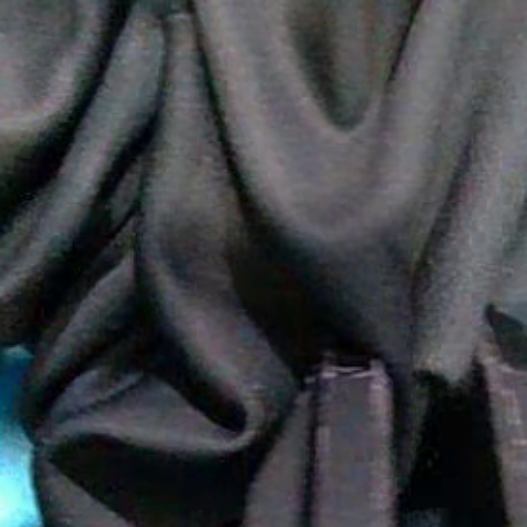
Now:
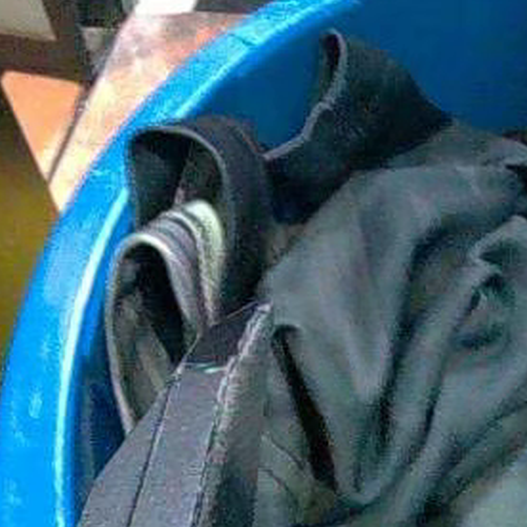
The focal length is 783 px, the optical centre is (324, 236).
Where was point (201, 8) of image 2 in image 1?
out of view
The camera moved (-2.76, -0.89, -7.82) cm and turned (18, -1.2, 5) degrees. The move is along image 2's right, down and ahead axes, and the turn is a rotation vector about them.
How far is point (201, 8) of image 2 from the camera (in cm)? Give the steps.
Match in image 1: out of view, so can't triangulate
Depth ≈ 106.8 cm
